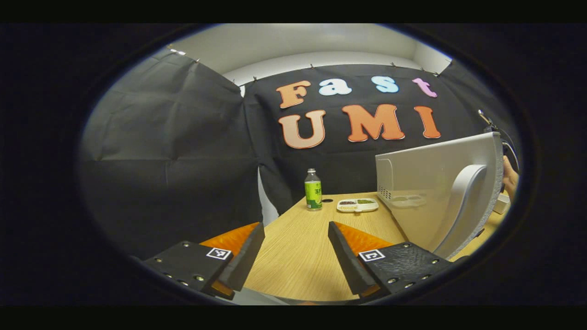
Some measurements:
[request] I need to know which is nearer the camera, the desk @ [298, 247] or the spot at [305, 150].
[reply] In the depth comparison of the desk @ [298, 247] and the spot at [305, 150], the closer one is the desk @ [298, 247].
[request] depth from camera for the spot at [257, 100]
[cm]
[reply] The camera is separated from the spot at [257, 100] by 107.3 centimetres.
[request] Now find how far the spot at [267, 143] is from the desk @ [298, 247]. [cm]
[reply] The spot at [267, 143] lies at a distance from the desk @ [298, 247] of about 87.5 centimetres.
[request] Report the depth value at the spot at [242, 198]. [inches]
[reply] Measured from the camera, the spot at [242, 198] is 34.0 inches away.
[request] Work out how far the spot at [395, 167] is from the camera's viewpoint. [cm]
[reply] From where the picture was taken, the spot at [395, 167] is about 35.3 centimetres away.
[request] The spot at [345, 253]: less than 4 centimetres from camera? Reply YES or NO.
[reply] NO.
